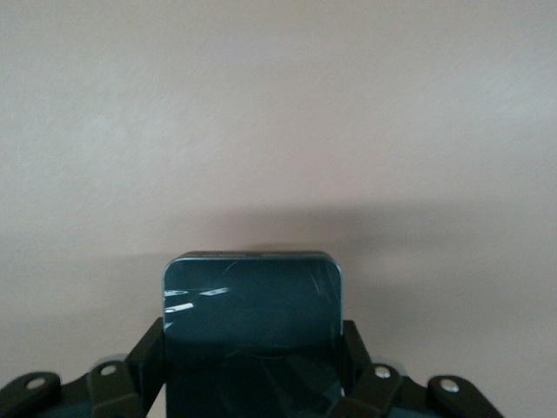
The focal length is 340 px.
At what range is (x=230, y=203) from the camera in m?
0.20

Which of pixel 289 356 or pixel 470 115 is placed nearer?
pixel 289 356

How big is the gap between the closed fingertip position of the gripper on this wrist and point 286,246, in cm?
6.1

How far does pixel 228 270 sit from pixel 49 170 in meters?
0.14

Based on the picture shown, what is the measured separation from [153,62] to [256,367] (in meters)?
0.17

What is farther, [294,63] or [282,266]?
[294,63]

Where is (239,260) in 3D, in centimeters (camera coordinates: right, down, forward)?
(-1.6, 2.0, 13.3)

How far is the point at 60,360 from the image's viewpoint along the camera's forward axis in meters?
0.20

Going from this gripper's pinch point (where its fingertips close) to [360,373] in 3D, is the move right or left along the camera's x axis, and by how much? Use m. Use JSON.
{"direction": "right", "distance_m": 0.038}

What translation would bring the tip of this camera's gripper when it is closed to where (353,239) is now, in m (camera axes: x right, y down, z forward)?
(0.057, -0.041, 0.050)

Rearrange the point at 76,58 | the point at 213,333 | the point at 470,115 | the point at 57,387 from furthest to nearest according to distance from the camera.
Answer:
the point at 470,115 → the point at 76,58 → the point at 213,333 → the point at 57,387

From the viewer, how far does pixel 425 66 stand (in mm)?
207

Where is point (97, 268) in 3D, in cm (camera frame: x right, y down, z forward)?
(-11.0, 3.5, 20.1)

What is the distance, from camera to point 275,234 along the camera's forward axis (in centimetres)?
20.9

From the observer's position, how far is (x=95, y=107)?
7.57 inches

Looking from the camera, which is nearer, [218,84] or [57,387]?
[57,387]

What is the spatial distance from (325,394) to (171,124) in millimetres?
161

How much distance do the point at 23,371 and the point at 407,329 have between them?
242 millimetres

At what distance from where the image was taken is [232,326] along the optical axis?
13.2 cm

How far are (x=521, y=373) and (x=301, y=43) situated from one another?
0.871ft

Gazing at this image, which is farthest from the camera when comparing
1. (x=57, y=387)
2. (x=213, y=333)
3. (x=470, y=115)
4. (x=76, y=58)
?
(x=470, y=115)

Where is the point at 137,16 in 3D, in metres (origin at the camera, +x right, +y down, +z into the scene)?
(-0.082, -0.110, 0.189)

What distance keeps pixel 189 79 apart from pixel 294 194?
92mm

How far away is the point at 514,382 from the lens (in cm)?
23.3

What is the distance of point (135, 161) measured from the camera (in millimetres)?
197

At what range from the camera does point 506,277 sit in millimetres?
225

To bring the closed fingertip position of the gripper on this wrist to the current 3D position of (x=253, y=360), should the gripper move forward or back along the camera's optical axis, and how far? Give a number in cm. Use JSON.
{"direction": "back", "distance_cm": 3.1}
